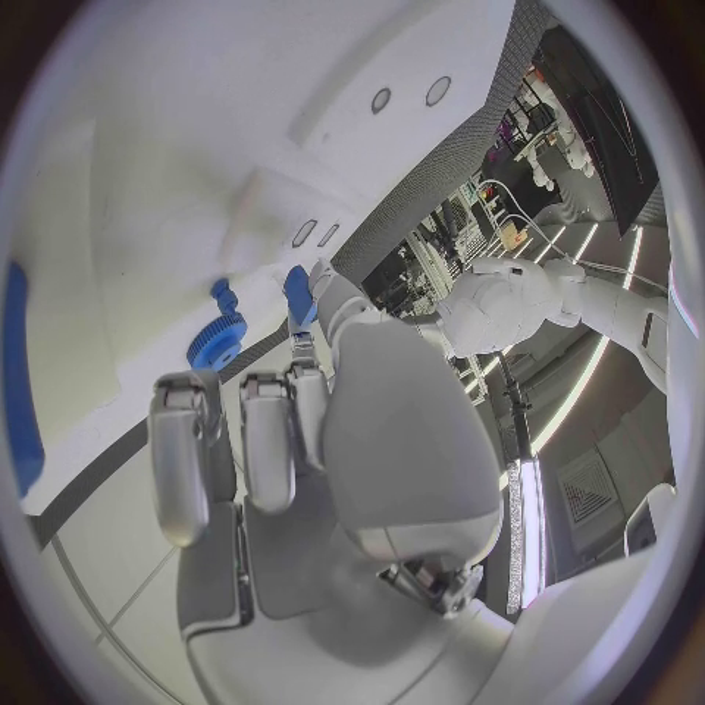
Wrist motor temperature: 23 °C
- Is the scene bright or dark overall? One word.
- Bright
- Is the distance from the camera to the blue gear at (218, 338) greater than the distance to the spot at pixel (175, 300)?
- yes
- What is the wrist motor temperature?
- The wrist motor temperature is 23 °C.
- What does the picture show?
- A grey robotic hand is seen up close beside a white surface with blue parts on it, with a white robot arm and lab equipment in the background.
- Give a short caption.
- Robot hand working with blue parts
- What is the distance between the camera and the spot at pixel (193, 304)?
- 0.110 m
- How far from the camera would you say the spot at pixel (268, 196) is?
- 0.090 m
